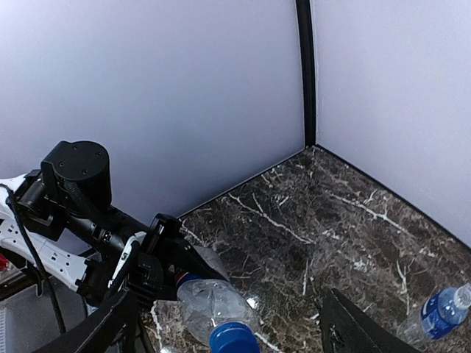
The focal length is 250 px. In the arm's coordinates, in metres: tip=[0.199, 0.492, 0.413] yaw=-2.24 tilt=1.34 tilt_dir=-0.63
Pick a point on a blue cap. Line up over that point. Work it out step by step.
Blue cap: pixel (232, 337)
Going straight down, the gripper lands at: (248, 342)
Gap right in the picture ≈ -0.009 m
Gap up in the picture ≈ 0.003 m
Picture right, in the arm's axes = (cos(yaw), sin(yaw)) = (cos(-2.24), sin(-2.24)) = (-0.620, -0.784)
Picture up, in the arm's axes = (-sin(yaw), cos(yaw)) = (0.784, -0.620)
Move = gap right × picture right + gap up × picture up = -0.009 × (-0.620, -0.784) + 0.003 × (0.784, -0.620) = (0.008, 0.005) m
Target = tip + move = (0.199, 0.492) + (0.008, 0.005) = (0.207, 0.497) m
Distance to move = √(0.008² + 0.005²) = 0.009 m
Lined up already (within 0.02 m)? 0.009 < 0.02, so yes
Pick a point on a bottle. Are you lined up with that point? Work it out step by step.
Bottle: pixel (219, 319)
Going straight down, the gripper lands at: (248, 342)
Gap right in the picture ≈ -0.022 m
Gap up in the picture ≈ 0.023 m
Picture right, in the arm's axes = (cos(yaw), sin(yaw)) = (cos(-2.24), sin(-2.24)) = (-0.620, -0.784)
Picture up, in the arm's axes = (-sin(yaw), cos(yaw)) = (0.784, -0.620)
Move = gap right × picture right + gap up × picture up = -0.022 × (-0.620, -0.784) + 0.023 × (0.784, -0.620) = (0.032, 0.003) m
Target = tip + move = (0.199, 0.492) + (0.032, 0.003) = (0.231, 0.495) m
Distance to move = √(0.032² + 0.003²) = 0.032 m
Lined up (within 0.02 m)? 0.032 ≥ 0.02, so no
